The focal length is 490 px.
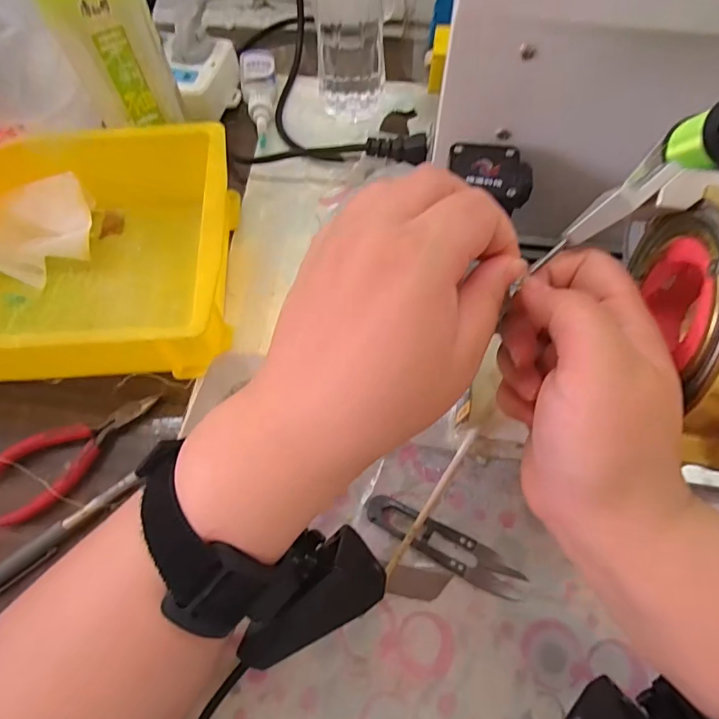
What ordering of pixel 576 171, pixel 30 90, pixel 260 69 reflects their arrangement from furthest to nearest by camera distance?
pixel 260 69 → pixel 30 90 → pixel 576 171

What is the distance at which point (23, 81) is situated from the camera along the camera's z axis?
1.118 feet

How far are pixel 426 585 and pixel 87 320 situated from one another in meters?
0.312

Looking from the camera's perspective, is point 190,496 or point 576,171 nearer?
point 190,496

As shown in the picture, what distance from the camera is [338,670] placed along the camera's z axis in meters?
0.276

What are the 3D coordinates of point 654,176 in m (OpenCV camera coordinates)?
(0.112, -0.070, 0.184)

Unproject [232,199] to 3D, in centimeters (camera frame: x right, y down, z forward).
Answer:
(-10.8, -13.5, 41.0)

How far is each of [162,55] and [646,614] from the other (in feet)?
1.412

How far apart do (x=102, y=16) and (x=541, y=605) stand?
440 millimetres

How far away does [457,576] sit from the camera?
294mm

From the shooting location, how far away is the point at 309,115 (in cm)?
46.1

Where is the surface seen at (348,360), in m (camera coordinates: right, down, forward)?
(-0.004, 0.000, 0.168)

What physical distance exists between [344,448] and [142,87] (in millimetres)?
318

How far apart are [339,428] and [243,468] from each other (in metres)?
0.039

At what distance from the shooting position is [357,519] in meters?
0.308

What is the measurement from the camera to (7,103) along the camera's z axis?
1.097ft

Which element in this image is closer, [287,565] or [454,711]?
[287,565]

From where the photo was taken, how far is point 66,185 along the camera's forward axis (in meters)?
0.364

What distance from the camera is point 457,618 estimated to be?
0.286 meters

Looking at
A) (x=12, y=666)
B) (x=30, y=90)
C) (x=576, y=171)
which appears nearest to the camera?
(x=12, y=666)

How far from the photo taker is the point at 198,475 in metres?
0.179

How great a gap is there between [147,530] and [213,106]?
0.392m

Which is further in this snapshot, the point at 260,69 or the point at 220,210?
the point at 260,69
